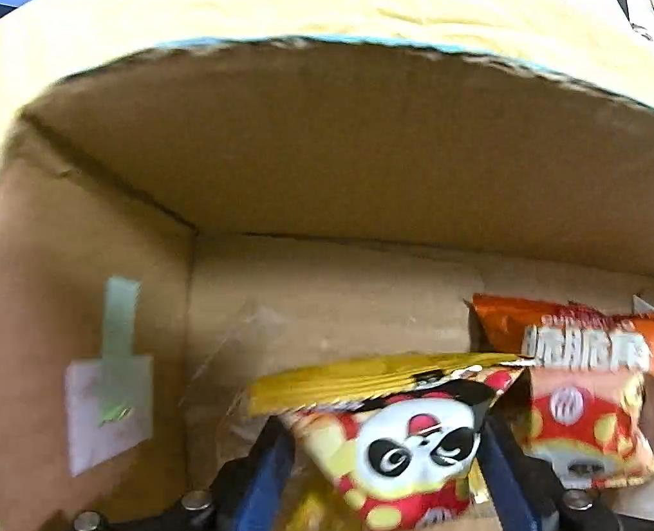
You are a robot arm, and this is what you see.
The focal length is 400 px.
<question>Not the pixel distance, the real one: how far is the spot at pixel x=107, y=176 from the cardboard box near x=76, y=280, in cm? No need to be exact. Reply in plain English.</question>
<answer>I'd say 3 cm.</answer>
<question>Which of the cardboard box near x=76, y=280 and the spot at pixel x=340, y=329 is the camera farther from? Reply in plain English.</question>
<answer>That's the spot at pixel x=340, y=329.</answer>
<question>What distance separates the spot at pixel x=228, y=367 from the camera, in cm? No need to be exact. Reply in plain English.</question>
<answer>The spot at pixel x=228, y=367 sits about 15 cm away.</answer>
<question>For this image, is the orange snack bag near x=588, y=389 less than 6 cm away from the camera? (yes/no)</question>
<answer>No</answer>
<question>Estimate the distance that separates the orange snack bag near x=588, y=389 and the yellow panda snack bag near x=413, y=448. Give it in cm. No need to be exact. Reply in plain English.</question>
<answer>Roughly 6 cm.</answer>
